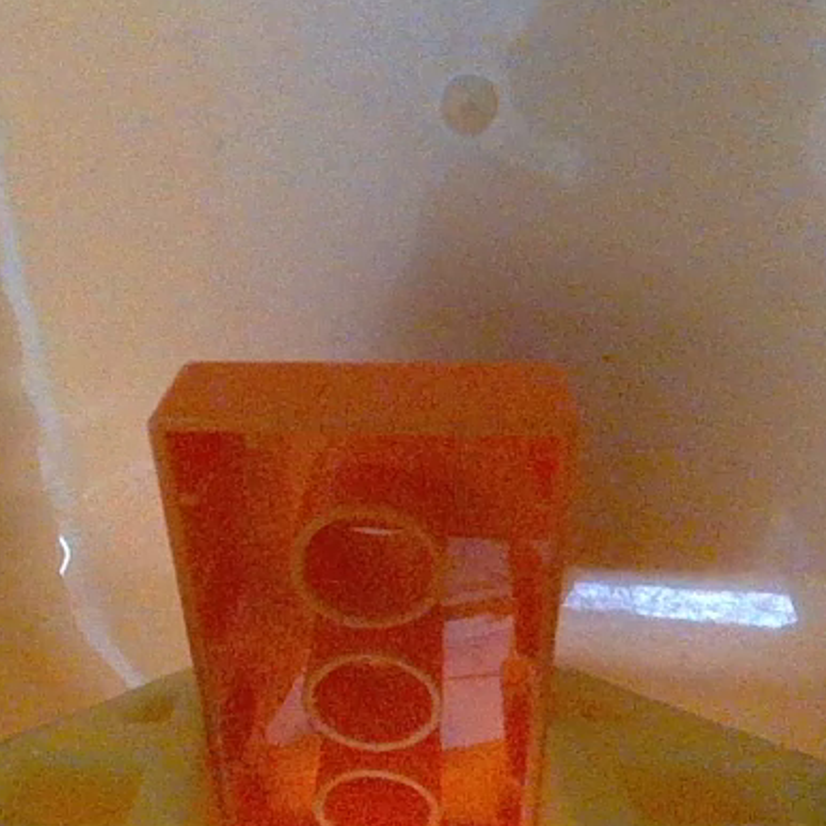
Q: Quick one: lateral offset from the jaws to the orange tub at pixel 321,137?
A: left 0.6cm
Q: Which direction along each gripper axis, and how far, to get the fingertips on the orange brick at pixel 363,585?
A: left 0.2cm; down 2.5cm; back 0.9cm B: left 0.2cm; up 2.5cm; back 0.9cm
A: B: left 0.2cm; up 2.5cm; back 0.9cm
Q: How far does the TCP still need to travel forward to reach the level of the orange tub at pixel 321,137?
A: 2.7cm B: 5.8cm C: 12.1cm
A: A: 2.7cm
